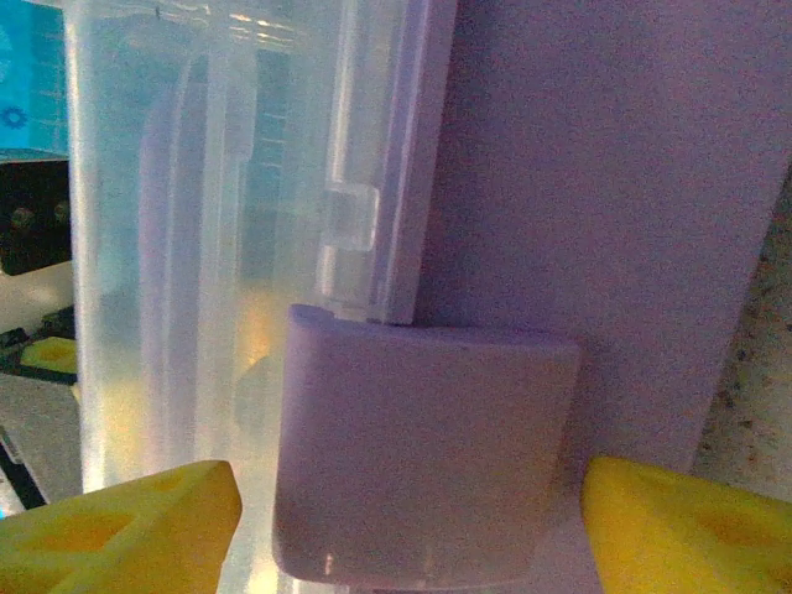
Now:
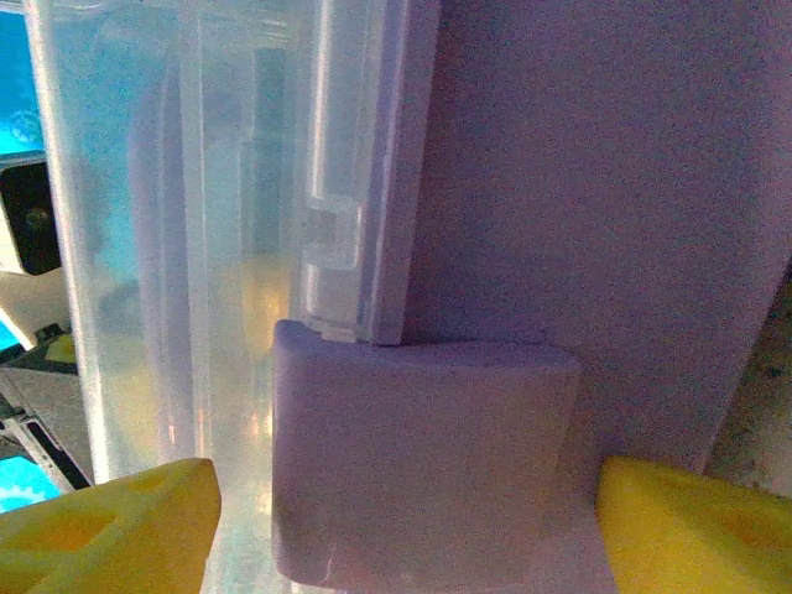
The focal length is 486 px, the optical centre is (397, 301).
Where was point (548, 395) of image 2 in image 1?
moved
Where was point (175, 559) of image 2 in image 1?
on the gripper
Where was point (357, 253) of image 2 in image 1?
moved
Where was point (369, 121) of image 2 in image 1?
moved
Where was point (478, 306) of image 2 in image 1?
moved
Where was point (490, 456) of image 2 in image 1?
moved
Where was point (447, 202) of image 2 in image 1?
moved
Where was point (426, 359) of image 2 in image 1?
moved
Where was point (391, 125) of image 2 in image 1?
moved
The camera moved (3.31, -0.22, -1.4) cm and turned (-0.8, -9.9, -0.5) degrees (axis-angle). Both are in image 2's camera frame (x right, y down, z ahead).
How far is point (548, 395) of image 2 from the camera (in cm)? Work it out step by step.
In image 1: it moved, so can't triangulate
Depth by eye ≈ 7.8 cm
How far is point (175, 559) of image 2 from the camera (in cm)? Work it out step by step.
In image 1: it moves with the camera, so can't triangulate
Depth by eye ≈ 7.7 cm
